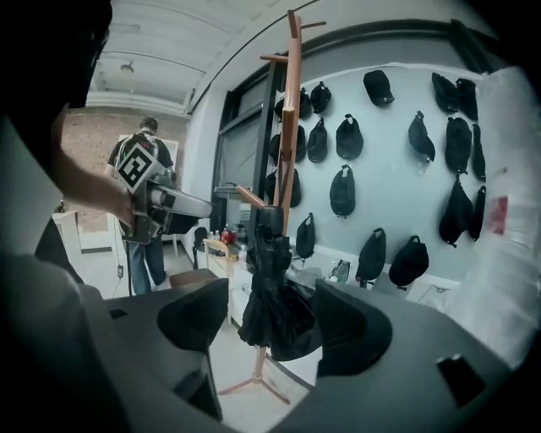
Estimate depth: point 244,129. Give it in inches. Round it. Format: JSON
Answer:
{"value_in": 46}
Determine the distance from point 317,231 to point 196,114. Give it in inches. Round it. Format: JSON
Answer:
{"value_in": 97}
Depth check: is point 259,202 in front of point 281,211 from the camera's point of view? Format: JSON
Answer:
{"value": false}
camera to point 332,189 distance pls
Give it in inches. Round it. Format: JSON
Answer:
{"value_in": 25}
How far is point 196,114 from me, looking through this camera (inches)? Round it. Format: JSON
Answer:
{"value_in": 62}
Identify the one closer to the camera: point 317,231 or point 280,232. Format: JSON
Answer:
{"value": "point 280,232"}
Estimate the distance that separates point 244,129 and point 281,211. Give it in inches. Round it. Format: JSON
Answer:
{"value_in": 53}
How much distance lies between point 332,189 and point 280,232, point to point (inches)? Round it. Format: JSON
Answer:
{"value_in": 22}
